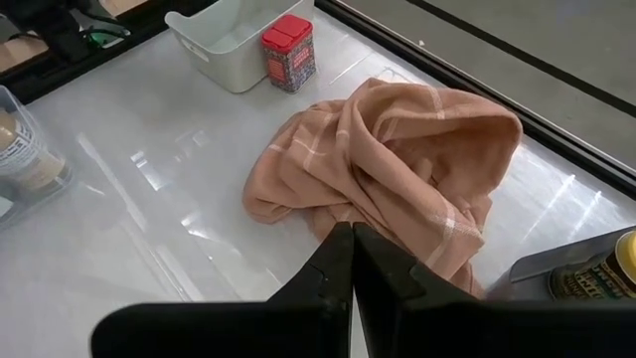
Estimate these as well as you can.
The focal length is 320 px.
What's the z-distance of the rumpled pink cloth seen at (398,174) from the camera?

272 millimeters

Which of the pale open tray seen at (224,36) and pixel (429,106) is the camera farther from?

the pale open tray seen at (224,36)

how far the pale open tray seen at (224,36) from pixel (412,292)

592 millimeters

Estimate the distance between the camera and pixel (543,39).

1828 millimeters

